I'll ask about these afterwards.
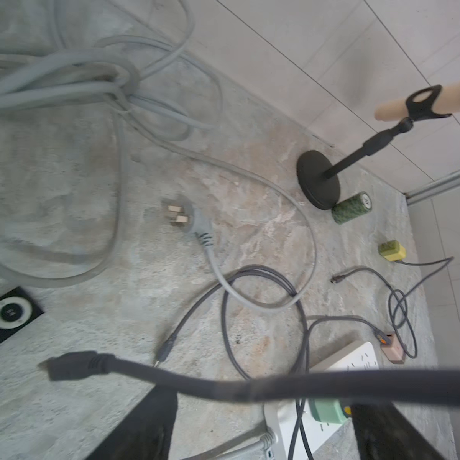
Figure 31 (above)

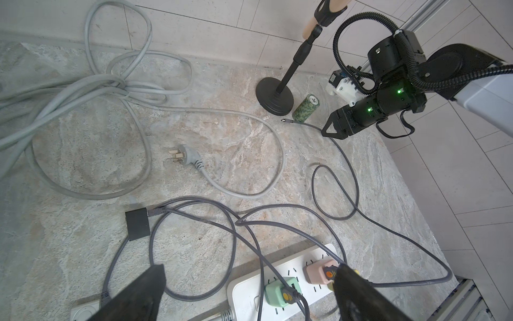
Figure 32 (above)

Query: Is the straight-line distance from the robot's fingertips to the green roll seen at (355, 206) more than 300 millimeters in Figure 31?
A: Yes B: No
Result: A
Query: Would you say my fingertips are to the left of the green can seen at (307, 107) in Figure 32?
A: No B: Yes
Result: B
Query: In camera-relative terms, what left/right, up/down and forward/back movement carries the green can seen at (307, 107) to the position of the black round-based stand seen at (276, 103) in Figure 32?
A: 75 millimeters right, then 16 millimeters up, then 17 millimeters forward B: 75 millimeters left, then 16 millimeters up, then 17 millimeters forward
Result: B
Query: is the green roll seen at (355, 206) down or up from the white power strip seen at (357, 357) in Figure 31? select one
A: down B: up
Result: B
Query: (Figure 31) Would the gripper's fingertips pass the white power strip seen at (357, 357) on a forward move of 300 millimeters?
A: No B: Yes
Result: B
